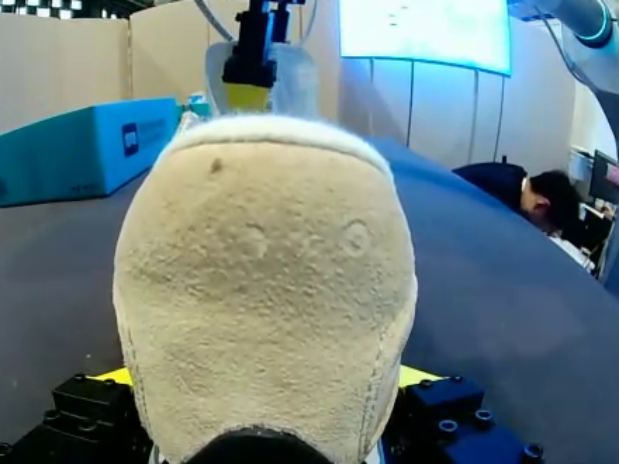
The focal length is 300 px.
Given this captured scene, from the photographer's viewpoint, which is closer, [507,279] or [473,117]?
[507,279]

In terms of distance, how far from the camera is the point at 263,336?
0.165 feet

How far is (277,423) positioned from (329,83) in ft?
7.359

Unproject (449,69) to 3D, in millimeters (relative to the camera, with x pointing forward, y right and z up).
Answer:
(1722, 1027, 1149)

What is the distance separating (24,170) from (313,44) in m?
2.066

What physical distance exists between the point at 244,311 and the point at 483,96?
2462 mm

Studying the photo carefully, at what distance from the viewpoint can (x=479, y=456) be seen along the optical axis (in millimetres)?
42

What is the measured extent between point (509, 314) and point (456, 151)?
6.844 ft

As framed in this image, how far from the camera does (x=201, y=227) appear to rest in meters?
0.048

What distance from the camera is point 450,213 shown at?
370 millimetres

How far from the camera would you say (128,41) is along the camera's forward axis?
6.525 ft

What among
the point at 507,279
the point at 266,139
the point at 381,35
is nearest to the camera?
the point at 266,139

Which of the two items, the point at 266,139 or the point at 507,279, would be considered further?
the point at 507,279

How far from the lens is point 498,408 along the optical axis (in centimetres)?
11.5

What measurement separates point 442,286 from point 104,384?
0.226 metres

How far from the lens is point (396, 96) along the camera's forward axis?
6.310ft

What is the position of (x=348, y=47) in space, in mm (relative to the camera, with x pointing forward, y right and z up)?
(1628, 282, 1176)

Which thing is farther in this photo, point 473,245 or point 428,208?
point 428,208

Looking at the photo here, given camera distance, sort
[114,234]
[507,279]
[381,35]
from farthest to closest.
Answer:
[381,35] → [114,234] → [507,279]

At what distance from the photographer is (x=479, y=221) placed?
354 mm

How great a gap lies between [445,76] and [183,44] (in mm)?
2080

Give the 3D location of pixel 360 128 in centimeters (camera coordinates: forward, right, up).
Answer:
(208.5, 39.1, 75.8)

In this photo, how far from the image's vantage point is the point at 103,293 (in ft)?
0.581
